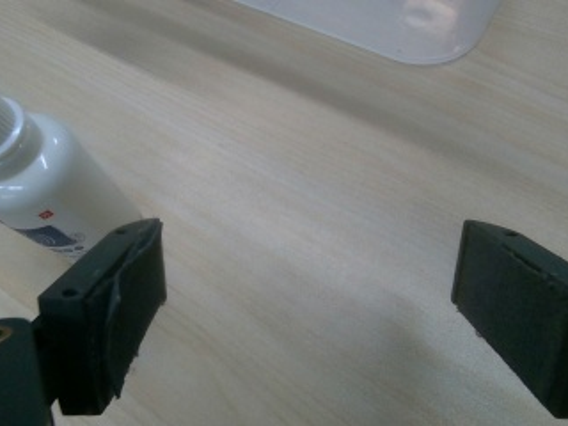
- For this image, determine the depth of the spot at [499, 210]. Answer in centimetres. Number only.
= 14.0
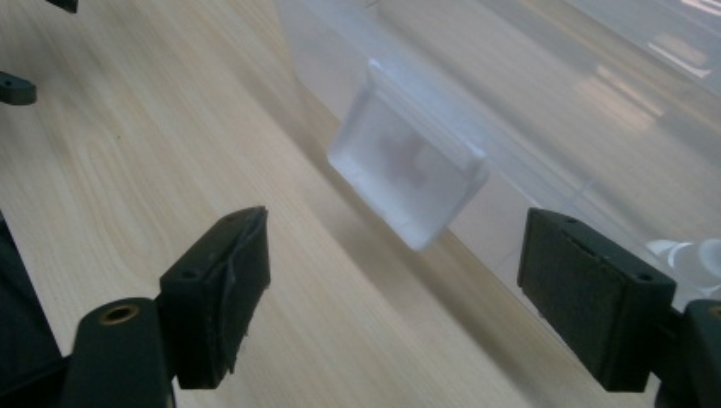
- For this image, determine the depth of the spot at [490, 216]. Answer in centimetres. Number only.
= 21.4
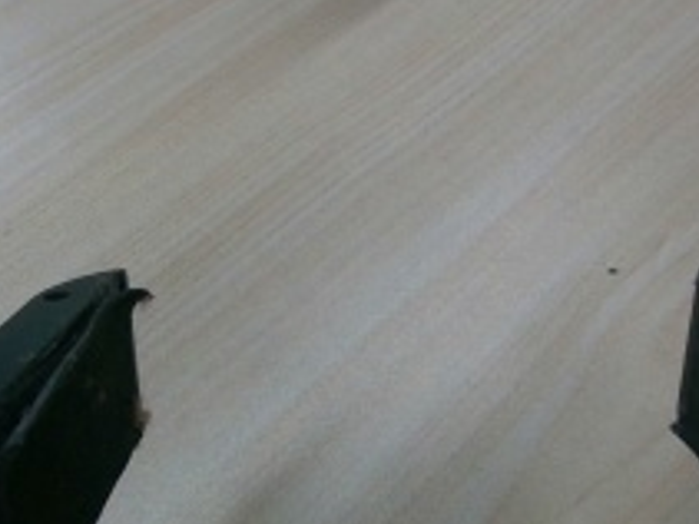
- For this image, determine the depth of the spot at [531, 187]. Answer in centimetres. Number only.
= 16.2
